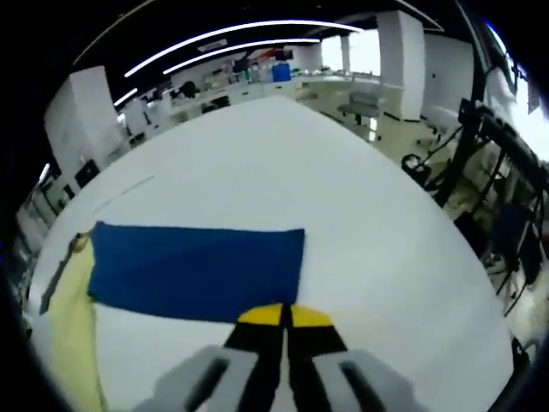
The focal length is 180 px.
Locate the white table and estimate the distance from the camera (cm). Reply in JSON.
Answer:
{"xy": [360, 222], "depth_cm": 15.1}

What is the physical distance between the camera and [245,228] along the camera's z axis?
0.174 meters

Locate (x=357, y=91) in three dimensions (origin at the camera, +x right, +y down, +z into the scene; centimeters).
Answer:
(92.9, -160.7, 169.5)

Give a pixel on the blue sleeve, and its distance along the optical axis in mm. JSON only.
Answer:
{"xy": [197, 270], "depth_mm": 149}

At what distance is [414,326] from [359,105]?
2387 millimetres

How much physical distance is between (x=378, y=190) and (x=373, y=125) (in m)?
2.400

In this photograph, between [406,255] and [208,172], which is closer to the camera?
[406,255]

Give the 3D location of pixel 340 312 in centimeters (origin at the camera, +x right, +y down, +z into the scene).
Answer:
(3.9, 6.3, 10.8)

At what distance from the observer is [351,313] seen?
106mm

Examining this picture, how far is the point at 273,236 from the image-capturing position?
0.161 meters

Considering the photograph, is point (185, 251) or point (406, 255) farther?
point (185, 251)

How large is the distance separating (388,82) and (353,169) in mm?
2932

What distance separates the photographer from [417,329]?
0.085 meters

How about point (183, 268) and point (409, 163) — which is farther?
point (409, 163)

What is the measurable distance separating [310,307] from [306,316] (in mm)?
24

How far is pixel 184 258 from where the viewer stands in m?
0.161

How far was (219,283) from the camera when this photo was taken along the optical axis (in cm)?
13.8

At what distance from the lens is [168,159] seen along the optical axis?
38.9cm

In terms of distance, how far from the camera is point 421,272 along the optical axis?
0.112m
